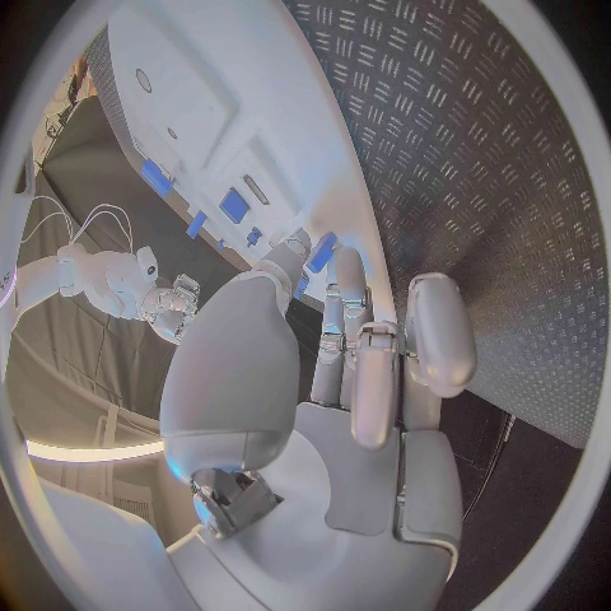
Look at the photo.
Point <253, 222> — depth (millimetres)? In this image, the depth of point <253, 222> is roughly 180 mm.
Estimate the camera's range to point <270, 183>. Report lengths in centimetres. From where the picture was taken, point <270, 183> is about 9.9 cm away.
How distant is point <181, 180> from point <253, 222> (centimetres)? The vector from point <253, 222> to point <181, 180> has a length of 16.1 cm.
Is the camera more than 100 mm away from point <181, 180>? Yes.
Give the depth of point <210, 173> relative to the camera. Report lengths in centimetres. Relative to the camera, point <210, 173> sits at a depth of 13.8 cm.
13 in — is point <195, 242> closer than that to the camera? No.
